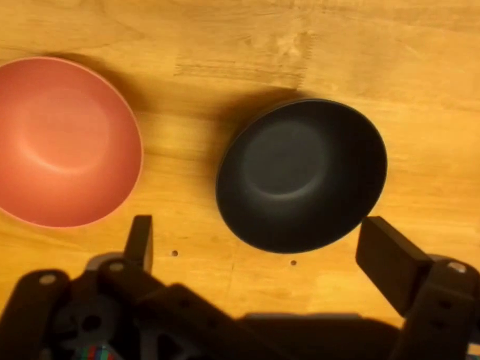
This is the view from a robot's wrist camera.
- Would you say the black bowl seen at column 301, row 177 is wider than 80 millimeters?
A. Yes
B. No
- A. Yes
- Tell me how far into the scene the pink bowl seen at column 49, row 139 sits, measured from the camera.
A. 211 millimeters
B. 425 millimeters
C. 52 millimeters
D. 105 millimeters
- B. 425 millimeters
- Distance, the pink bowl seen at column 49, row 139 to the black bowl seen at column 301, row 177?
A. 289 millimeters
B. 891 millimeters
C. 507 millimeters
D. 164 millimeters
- A. 289 millimeters
